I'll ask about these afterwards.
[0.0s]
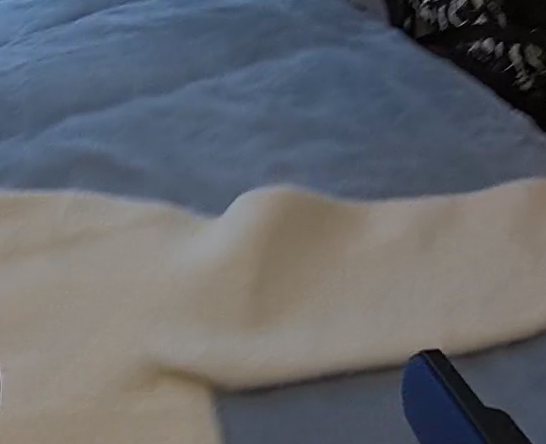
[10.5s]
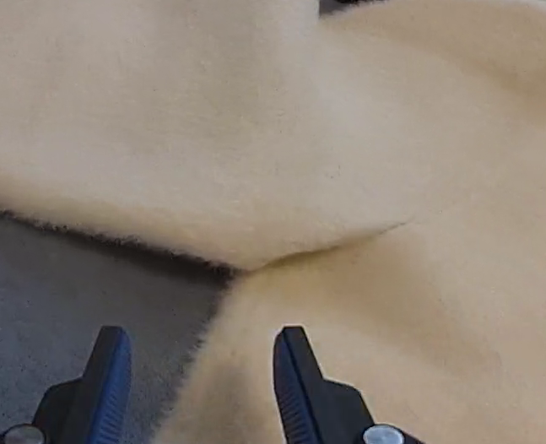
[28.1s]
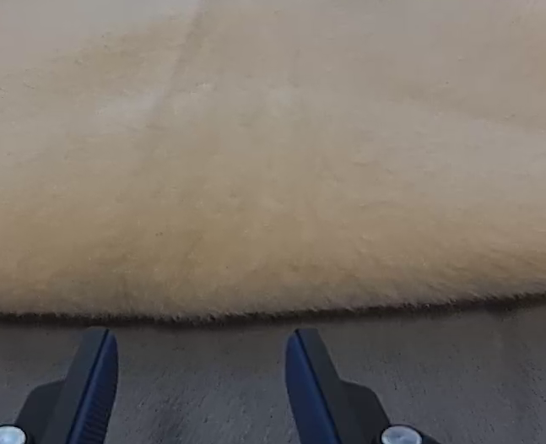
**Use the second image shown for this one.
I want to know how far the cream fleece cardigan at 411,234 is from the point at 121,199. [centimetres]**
11.5 cm

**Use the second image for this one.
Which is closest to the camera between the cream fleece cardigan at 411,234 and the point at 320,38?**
the cream fleece cardigan at 411,234

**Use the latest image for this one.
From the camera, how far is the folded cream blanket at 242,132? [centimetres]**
19.6 cm

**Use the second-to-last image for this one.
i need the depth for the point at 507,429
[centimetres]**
17.7 cm

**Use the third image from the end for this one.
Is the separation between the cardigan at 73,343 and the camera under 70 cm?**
yes

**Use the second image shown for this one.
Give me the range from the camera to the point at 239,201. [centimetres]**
18.7 cm

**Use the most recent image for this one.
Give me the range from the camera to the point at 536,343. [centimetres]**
17.7 cm

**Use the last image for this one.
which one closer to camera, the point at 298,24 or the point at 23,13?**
the point at 298,24

